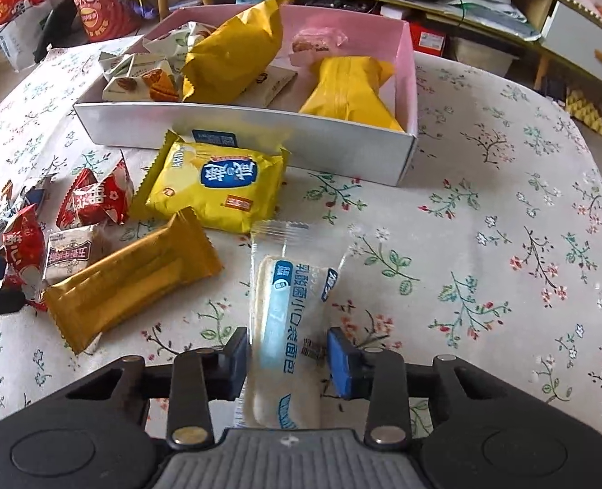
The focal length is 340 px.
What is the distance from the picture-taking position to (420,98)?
267 mm

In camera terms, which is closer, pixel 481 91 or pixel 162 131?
pixel 162 131

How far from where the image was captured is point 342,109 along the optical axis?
19.1cm

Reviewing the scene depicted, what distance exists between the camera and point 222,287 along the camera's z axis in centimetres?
17.4

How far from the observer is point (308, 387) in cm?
12.0

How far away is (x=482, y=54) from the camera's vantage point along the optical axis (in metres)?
0.788

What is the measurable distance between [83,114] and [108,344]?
172 mm

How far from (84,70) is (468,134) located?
435mm

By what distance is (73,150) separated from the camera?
0.240 meters

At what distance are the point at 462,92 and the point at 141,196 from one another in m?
0.297

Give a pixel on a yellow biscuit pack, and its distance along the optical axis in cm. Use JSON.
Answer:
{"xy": [219, 187], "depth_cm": 18.1}

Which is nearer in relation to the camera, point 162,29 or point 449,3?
point 162,29

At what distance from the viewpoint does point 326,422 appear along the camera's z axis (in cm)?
14.1

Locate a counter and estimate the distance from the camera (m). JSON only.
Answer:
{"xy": [494, 232], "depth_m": 0.197}

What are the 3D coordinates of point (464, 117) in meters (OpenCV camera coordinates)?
(0.145, -0.114, 0.258)

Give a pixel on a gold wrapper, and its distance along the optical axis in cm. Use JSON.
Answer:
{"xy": [129, 278], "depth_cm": 15.9}

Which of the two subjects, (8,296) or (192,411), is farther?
(8,296)

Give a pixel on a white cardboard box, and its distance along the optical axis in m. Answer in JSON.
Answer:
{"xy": [246, 133], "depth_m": 0.197}

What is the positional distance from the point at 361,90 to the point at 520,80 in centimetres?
105.9

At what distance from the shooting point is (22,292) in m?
0.154

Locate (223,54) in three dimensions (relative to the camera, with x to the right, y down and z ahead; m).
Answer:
(-0.049, -0.123, 0.188)
